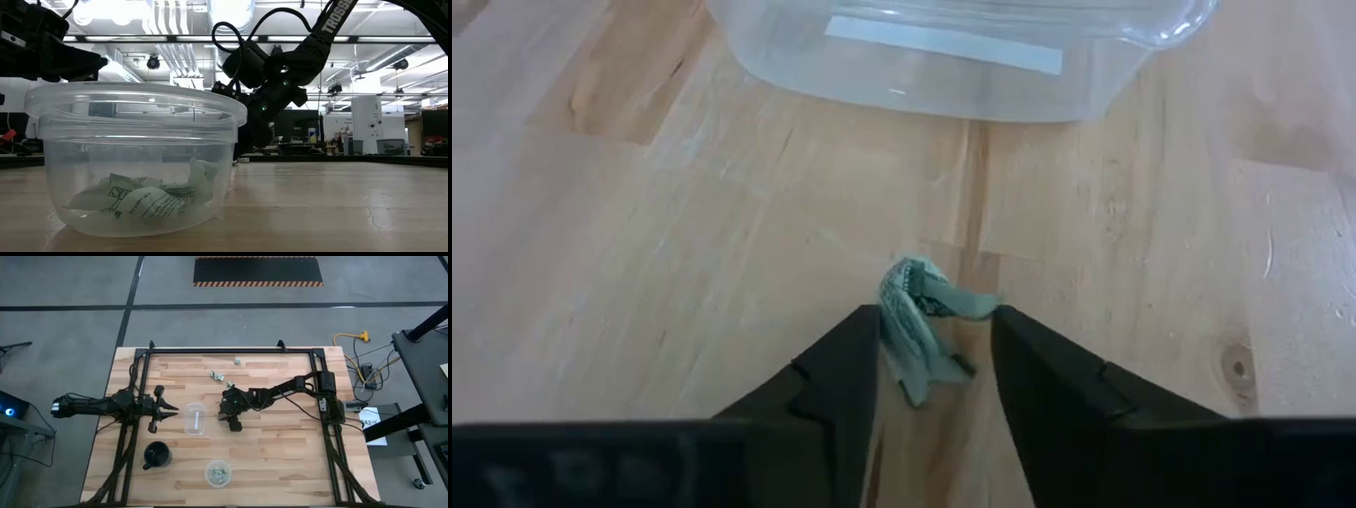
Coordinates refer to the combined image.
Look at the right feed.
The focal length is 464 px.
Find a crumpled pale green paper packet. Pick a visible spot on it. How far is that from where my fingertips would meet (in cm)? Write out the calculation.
Where the fingertips would meet: at (943, 330), depth ≈ 10.9 cm
Crumpled pale green paper packet: at (918, 318), depth ≈ 10.6 cm
Forward = object depth − fingertip depth = 10.6 − 10.9 = -0.3 cm
Right of the fingertips ≈ -0.6 cm
Down from the fingertips ≈ -0.3 cm
Total distance = √(forward² + right² + down²) = √((-0.3)² + (-0.6)² + (-0.3)²) = 0.7 cm
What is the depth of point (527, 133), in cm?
14.3
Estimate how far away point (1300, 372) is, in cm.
11.3
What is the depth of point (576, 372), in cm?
11.1
